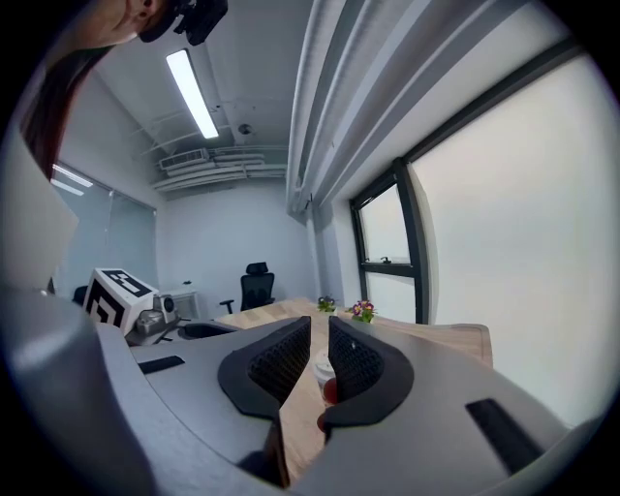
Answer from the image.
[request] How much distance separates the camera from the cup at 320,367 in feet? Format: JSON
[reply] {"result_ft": 0.7}
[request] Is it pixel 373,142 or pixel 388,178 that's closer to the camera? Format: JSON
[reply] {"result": "pixel 373,142"}
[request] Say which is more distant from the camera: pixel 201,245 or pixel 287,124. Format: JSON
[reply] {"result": "pixel 201,245"}
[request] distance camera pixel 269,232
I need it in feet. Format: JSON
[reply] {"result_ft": 8.9}
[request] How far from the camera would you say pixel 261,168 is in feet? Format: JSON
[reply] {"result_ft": 7.8}
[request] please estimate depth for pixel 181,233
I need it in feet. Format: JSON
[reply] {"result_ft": 7.5}
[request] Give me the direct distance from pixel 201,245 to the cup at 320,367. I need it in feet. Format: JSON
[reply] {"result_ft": 10.1}
